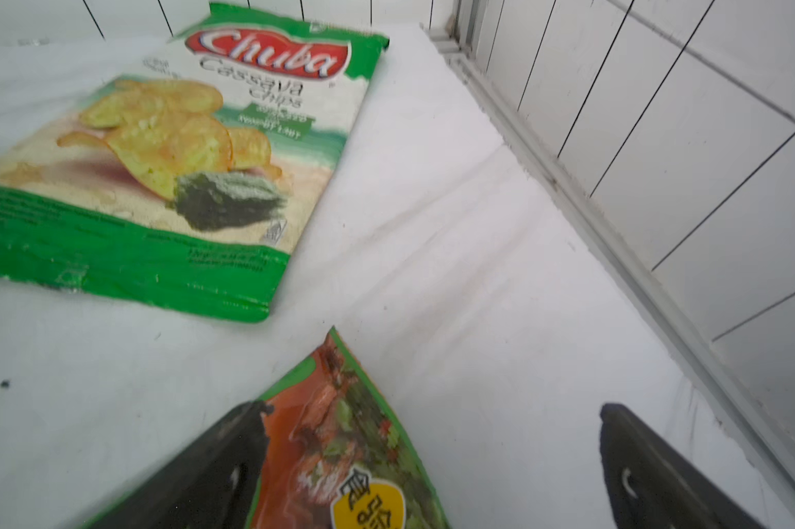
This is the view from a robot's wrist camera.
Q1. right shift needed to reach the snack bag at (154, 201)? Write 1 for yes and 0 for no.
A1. 0

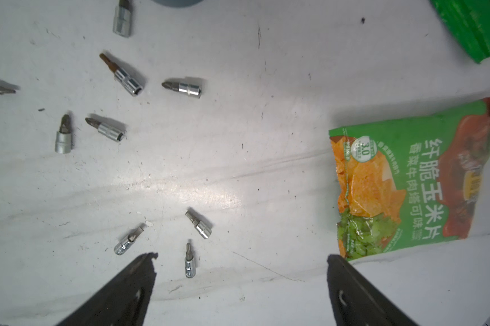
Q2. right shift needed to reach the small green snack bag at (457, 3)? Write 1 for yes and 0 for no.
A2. 1

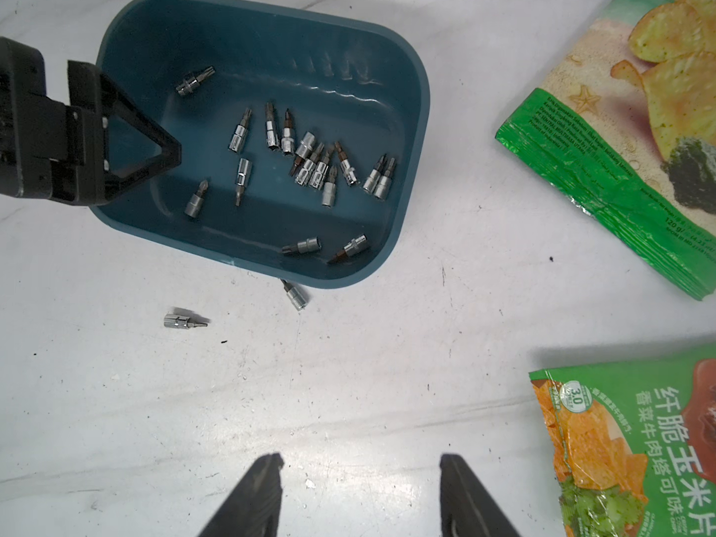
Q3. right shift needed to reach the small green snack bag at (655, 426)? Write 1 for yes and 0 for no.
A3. 1

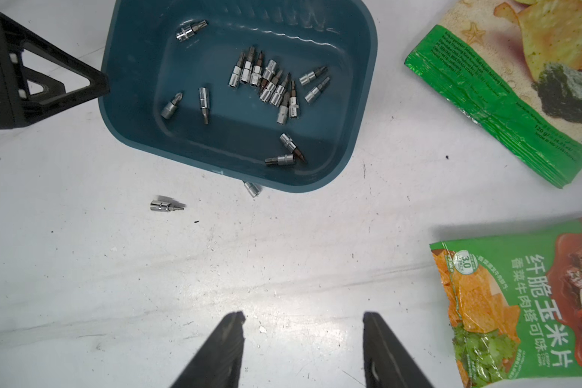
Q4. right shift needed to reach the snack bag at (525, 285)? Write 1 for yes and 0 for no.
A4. 1

